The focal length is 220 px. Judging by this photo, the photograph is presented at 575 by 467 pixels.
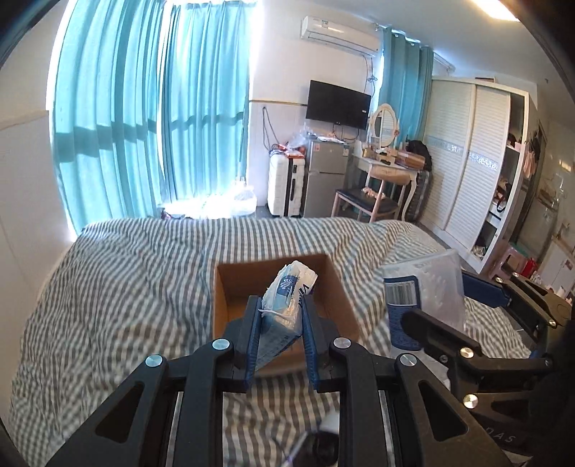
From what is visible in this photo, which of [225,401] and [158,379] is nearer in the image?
[158,379]

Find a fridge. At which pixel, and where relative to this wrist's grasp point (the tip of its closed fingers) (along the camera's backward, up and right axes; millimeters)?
(326, 176), offset (-1900, 701, 456)

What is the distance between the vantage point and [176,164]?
82.30 inches

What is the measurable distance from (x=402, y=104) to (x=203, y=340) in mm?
3044

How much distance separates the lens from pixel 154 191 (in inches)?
70.84

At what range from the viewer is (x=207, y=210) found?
1.877 m

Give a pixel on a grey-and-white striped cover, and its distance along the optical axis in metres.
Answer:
[125, 280], 0.399 metres

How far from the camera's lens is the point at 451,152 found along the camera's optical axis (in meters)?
1.881

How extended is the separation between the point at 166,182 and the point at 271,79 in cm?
153.6

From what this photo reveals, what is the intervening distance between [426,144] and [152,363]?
3.277m

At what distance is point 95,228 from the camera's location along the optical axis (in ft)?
2.027

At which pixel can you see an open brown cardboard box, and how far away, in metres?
[230, 284], 0.433 metres

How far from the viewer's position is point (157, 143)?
1.811 meters

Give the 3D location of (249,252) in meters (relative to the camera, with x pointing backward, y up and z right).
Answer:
(-0.589, -0.018, -0.078)

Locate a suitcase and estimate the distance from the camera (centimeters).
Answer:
(285, 187), 200.2 centimeters

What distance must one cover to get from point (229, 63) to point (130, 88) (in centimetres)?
112.1

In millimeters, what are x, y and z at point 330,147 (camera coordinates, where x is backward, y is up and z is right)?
(-1902, 929, 487)

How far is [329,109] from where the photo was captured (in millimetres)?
1943

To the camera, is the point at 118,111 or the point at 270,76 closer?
the point at 118,111

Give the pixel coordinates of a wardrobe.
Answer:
(470, 169)

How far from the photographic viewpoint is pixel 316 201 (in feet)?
7.031
